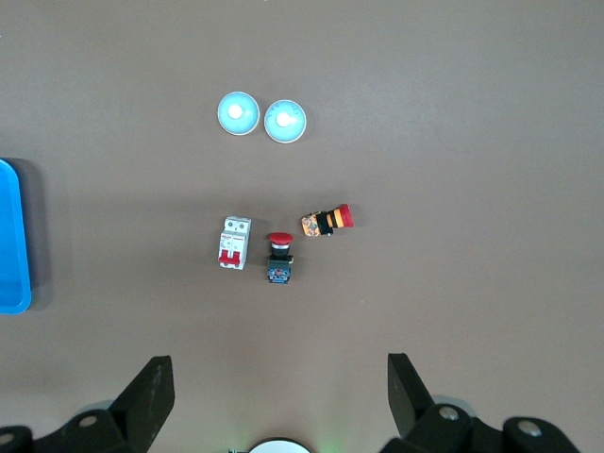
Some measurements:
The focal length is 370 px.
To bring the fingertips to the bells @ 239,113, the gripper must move 7.9 centimeters left, 18.0 centimeters up and 38.2 centimeters forward.
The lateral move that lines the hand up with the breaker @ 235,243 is 8.8 centimeters left.
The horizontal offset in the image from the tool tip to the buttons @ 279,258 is 2.4 centimeters left.
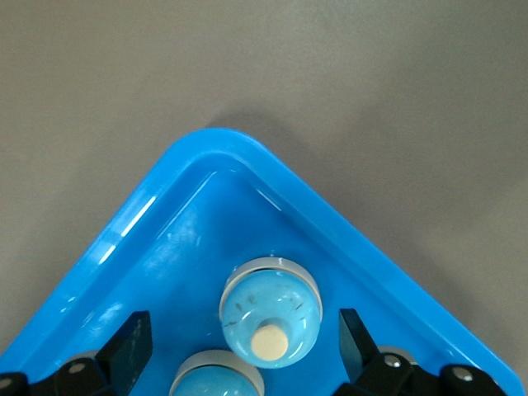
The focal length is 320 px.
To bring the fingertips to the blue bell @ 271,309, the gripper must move 1.4 centimeters right, 0.1 centimeters up and 0.5 centimeters forward.
